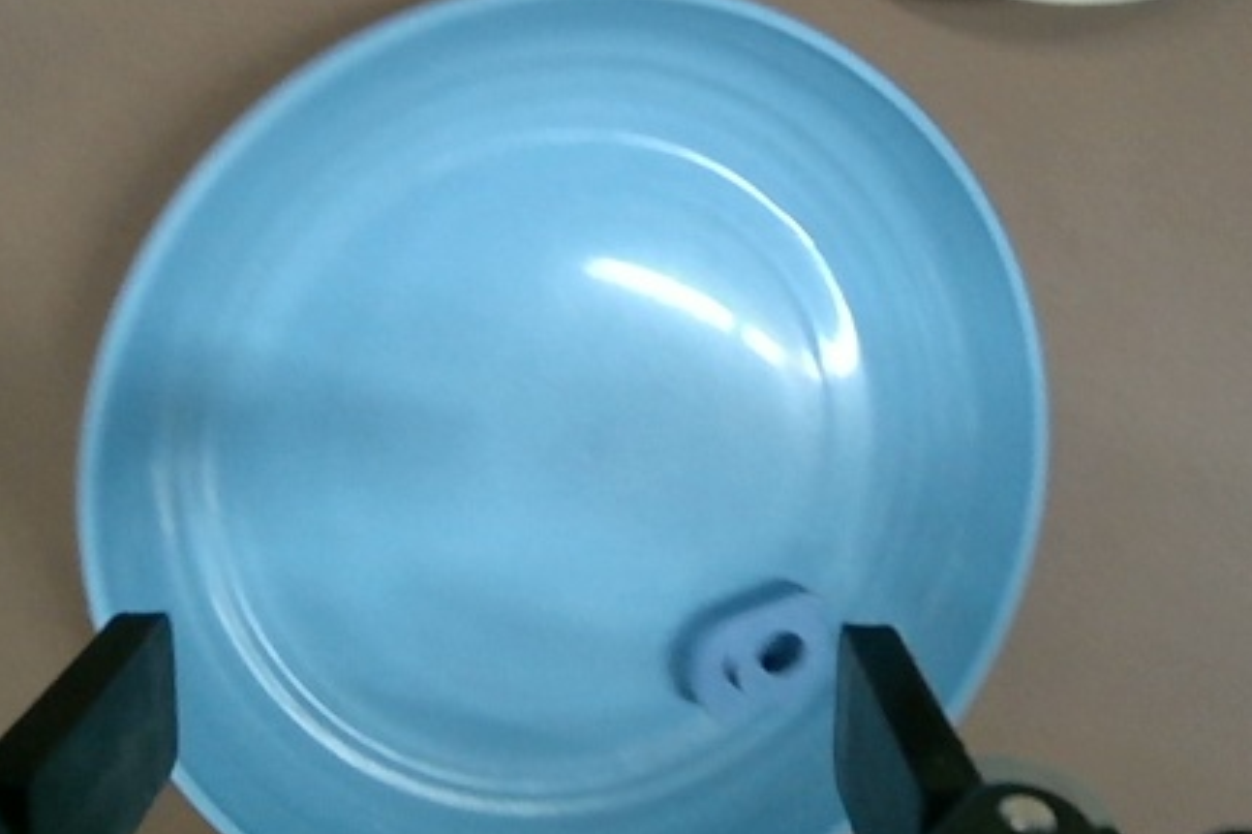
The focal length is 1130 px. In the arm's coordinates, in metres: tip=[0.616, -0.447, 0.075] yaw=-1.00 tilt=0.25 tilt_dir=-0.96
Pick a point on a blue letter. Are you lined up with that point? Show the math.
Blue letter: at (748, 646)
Where the gripper would land: (438, 517)
Gap right in the image ≈ 0.067 m
Gap up in the image ≈ -0.034 m
Image right, in the arm's axes = (cos(yaw), sin(yaw)) = (cos(-1.00), sin(-1.00)) = (0.540, -0.841)
Image up, in the arm's axes = (-sin(yaw), cos(yaw)) = (0.841, 0.540)
Move = gap right · image right + gap up · image up = 0.067 · (0.540, -0.841) + (-0.034) · (0.841, 0.540) = (0.008, -0.075) m
Target = tip + move = (0.616, -0.447) + (0.008, -0.075) = (0.624, -0.522) m
Length of the move = √(0.008² + (-0.075)²) = 0.075 m
Lined up (within 0.02 m)? 0.075 ≥ 0.02, so no
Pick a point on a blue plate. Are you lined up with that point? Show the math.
Blue plate: at (367, 417)
Where the gripper would land: (438, 517)
Gap right in the image ≈ -0.015 m
Gap up in the image ≈ 0.024 m
Image right, in the arm's axes = (cos(yaw), sin(yaw)) = (cos(-1.00), sin(-1.00)) = (0.540, -0.841)
Image up, in the arm's axes = (-sin(yaw), cos(yaw)) = (0.841, 0.540)
Move = gap right · image right + gap up · image up = -0.015 · (0.540, -0.841) + 0.024 · (0.841, 0.540) = (0.012, 0.026) m
Target = tip + move = (0.616, -0.447) + (0.012, 0.026) = (0.628, -0.421) m
Length of the move = √(0.012² + 0.026²) = 0.029 m
Lined up (within 0.02 m)? 0.029 ≥ 0.02, so no
